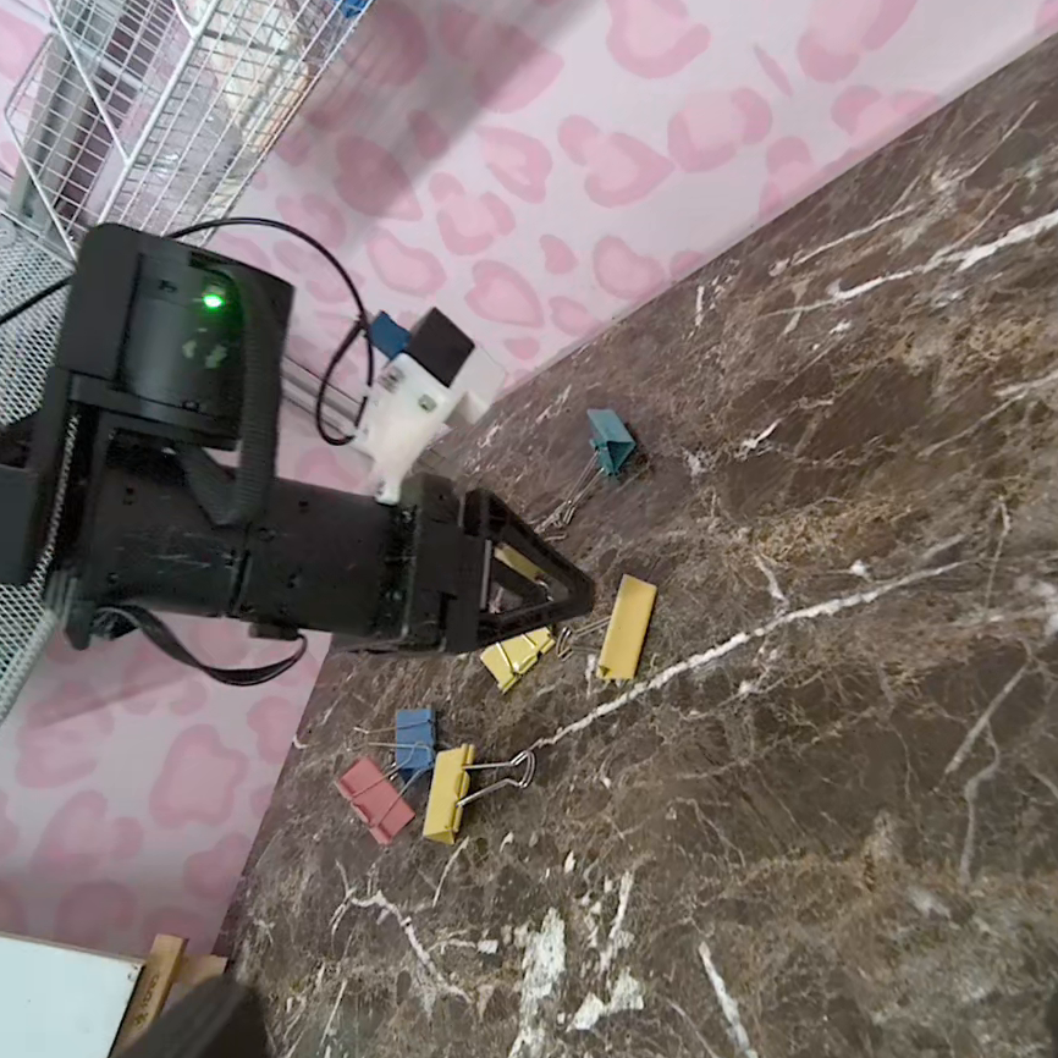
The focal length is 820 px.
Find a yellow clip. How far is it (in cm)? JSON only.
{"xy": [631, 617], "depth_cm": 45.8}
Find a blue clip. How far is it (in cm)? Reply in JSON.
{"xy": [615, 444], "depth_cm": 54.0}
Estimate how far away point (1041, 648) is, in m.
0.279
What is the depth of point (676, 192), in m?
0.587
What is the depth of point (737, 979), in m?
0.311
